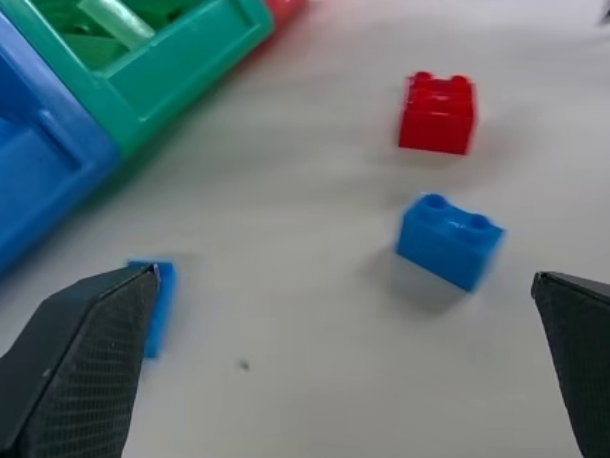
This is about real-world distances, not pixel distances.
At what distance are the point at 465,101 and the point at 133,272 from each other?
197mm

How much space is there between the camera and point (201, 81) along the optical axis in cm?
24.5

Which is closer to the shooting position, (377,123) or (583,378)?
(583,378)

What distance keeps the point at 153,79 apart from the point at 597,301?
7.51 inches

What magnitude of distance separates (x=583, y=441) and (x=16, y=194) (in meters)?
0.167

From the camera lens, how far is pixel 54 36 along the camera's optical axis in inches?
7.64

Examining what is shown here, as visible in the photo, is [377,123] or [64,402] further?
[377,123]

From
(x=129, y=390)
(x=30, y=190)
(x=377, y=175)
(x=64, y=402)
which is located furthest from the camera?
(x=377, y=175)

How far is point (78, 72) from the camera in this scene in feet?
0.650

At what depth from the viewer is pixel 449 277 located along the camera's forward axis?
19.9 centimetres

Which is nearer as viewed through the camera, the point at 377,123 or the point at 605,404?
the point at 605,404

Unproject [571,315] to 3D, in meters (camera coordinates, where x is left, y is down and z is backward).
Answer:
(-0.043, 0.014, -0.089)

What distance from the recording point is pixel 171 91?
0.231 meters

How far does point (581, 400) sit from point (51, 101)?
0.178 meters

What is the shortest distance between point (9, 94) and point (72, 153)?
2.9 cm

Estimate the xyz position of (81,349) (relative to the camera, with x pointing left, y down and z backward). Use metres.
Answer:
(0.027, 0.015, -0.067)

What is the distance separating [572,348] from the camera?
8.8 cm

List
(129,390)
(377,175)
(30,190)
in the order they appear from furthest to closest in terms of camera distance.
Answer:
(377,175) → (30,190) → (129,390)

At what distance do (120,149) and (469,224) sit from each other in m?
0.128

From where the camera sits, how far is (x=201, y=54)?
248 millimetres

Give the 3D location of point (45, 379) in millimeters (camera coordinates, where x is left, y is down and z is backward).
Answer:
(29, 17, -62)

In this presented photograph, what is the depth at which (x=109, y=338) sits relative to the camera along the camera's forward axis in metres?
0.077

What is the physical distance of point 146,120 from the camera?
0.216 meters
